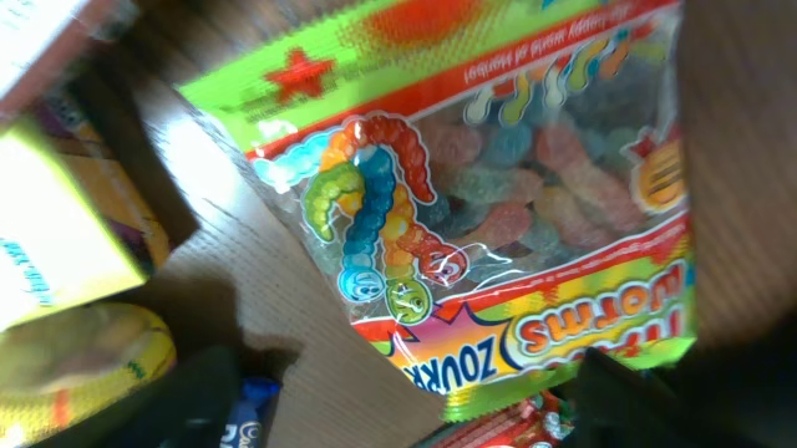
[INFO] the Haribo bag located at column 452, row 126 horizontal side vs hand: Right.
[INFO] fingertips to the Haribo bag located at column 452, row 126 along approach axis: 2 in.
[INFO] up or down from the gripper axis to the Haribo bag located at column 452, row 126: Up.
